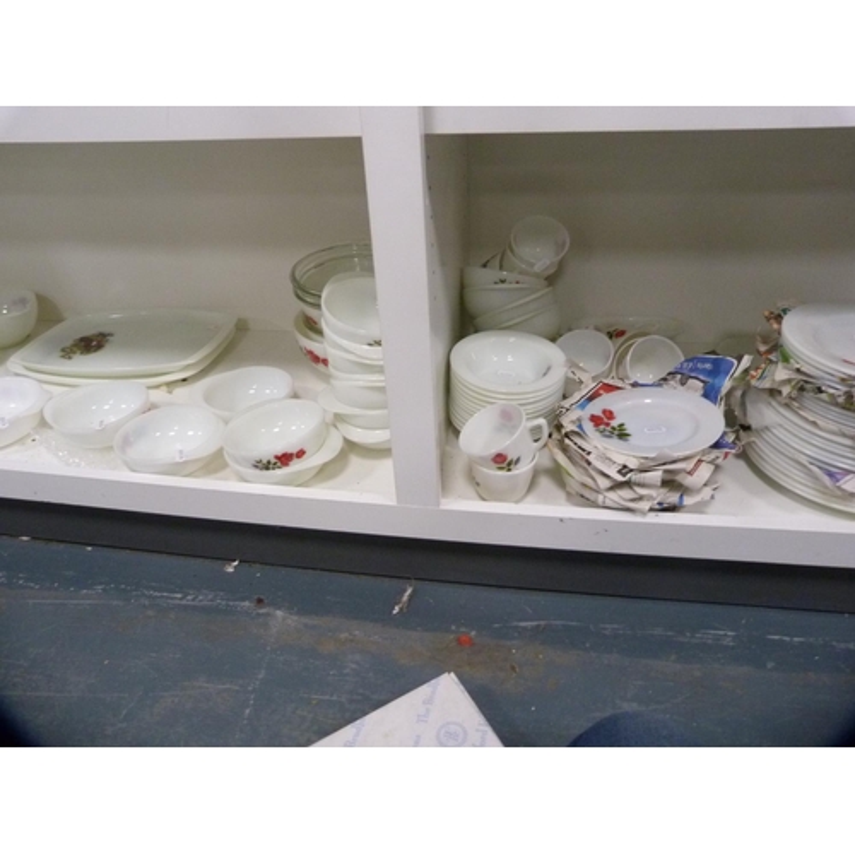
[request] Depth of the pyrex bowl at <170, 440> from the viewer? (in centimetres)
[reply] 141.1 centimetres
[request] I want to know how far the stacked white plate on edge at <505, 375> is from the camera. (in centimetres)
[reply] 136.0 centimetres
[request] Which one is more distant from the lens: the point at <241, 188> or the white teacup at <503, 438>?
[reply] the point at <241, 188>
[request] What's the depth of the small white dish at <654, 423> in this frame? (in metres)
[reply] 1.261 metres
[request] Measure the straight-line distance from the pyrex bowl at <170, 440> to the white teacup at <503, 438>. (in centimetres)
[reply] 47.3 centimetres
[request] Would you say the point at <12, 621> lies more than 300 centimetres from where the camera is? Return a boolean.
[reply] false
